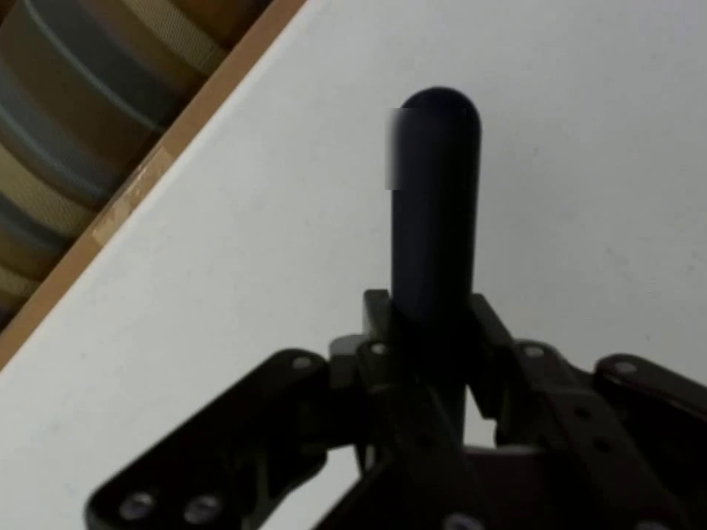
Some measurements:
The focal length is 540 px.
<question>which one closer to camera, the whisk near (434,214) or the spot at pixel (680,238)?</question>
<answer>whisk near (434,214)</answer>
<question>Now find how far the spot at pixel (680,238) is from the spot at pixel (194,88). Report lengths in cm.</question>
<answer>25.1</answer>
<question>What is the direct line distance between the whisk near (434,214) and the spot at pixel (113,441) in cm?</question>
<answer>24.1</answer>
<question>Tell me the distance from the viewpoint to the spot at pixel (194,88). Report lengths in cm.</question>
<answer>30.5</answer>
